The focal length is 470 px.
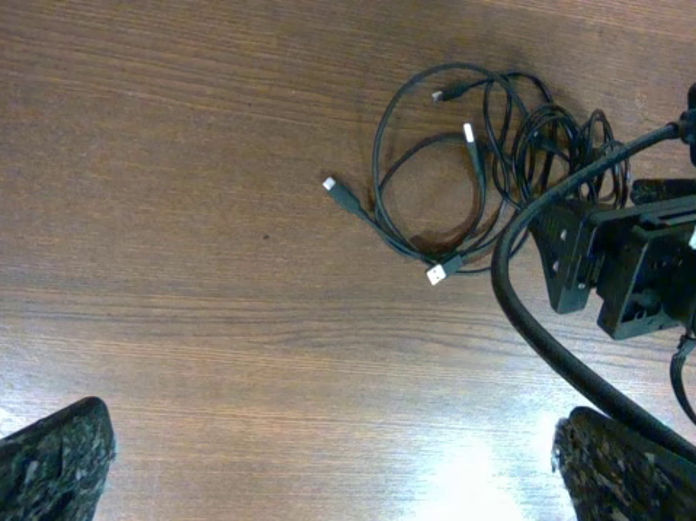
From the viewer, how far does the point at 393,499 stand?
40.2 cm

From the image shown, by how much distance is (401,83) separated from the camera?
354 mm

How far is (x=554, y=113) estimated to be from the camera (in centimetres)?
37.0

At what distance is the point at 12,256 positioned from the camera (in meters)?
0.336

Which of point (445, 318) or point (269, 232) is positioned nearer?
point (269, 232)

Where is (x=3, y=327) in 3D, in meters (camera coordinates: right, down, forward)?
(-0.252, 0.049, 0.341)

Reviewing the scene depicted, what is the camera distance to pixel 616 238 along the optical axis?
0.242 meters

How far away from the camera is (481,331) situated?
0.390 m

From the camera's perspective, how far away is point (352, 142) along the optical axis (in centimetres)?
35.6

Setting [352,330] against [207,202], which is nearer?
[207,202]

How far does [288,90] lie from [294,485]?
314mm

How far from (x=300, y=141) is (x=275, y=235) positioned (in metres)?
0.073

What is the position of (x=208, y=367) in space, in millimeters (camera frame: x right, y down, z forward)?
(-108, 83, 365)

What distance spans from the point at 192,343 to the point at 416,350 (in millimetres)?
177

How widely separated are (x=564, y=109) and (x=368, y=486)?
0.347 metres

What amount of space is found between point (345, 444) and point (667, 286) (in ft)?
0.863

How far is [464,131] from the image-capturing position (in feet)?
1.164

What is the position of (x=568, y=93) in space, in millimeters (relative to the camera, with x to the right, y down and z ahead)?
(175, -133, 372)

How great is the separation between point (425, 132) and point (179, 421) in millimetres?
295

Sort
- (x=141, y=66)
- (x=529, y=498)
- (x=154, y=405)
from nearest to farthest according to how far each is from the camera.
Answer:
(x=141, y=66) < (x=154, y=405) < (x=529, y=498)

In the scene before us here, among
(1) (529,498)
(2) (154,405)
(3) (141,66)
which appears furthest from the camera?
(1) (529,498)

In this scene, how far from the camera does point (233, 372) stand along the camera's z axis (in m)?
0.368

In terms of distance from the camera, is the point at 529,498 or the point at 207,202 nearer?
the point at 207,202
